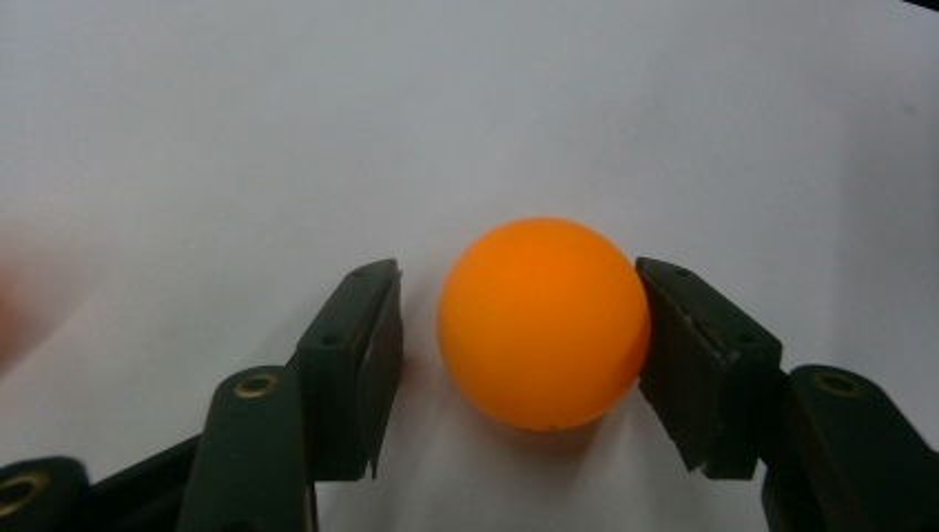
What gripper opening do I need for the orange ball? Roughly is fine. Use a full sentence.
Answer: The width of the orange ball is 34 millimeters.
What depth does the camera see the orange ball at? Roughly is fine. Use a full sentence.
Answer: The image puts the orange ball at a depth of 68 millimeters.
